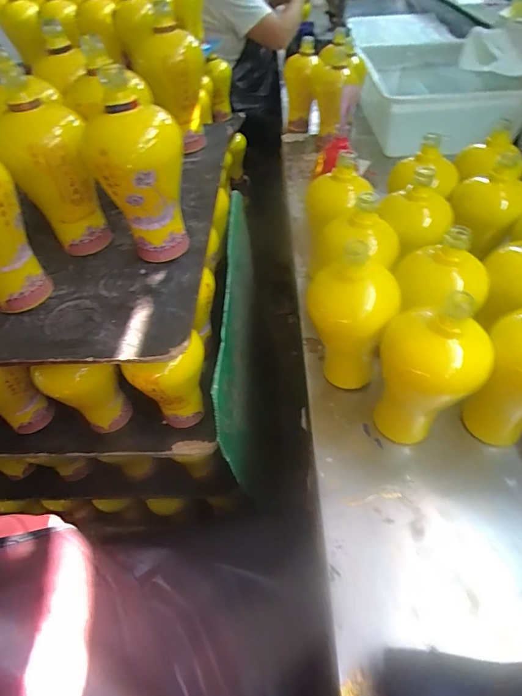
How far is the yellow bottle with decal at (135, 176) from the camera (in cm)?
45.0
